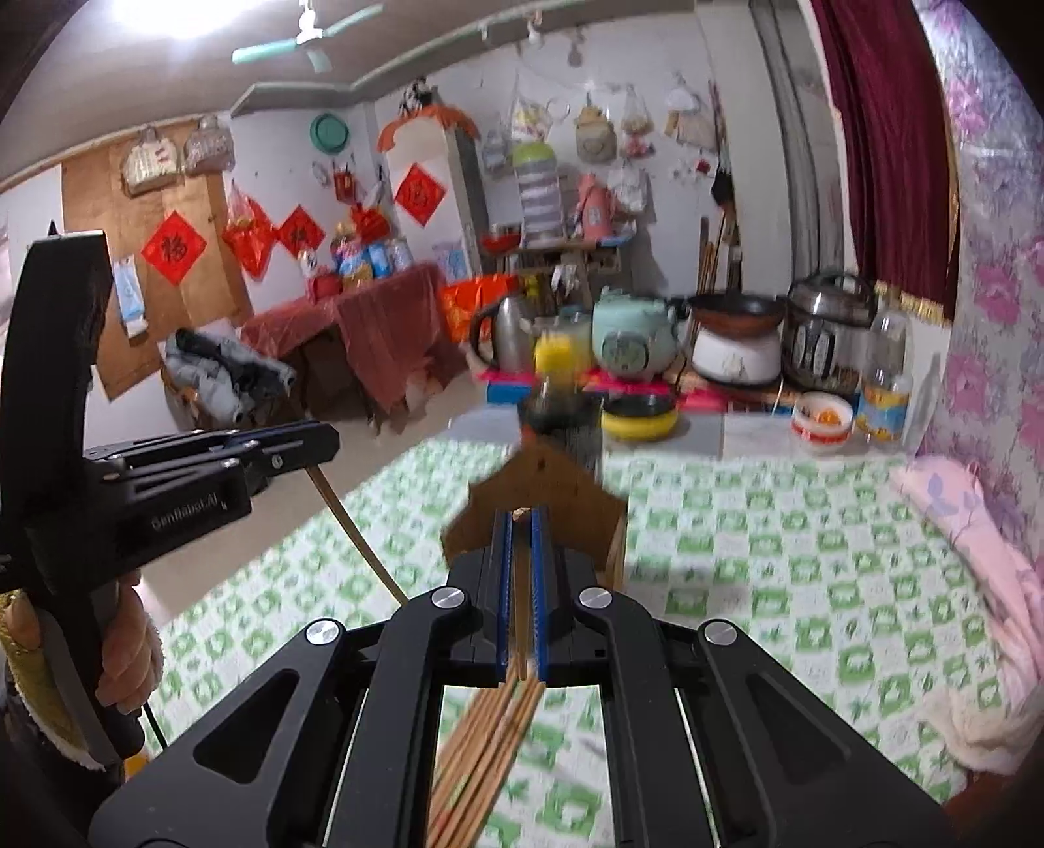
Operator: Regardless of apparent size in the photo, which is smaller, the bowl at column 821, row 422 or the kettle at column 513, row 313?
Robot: The bowl.
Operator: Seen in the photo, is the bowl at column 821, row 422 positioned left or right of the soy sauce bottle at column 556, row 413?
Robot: Right.
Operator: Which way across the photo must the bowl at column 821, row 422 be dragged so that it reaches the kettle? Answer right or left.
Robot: Left.
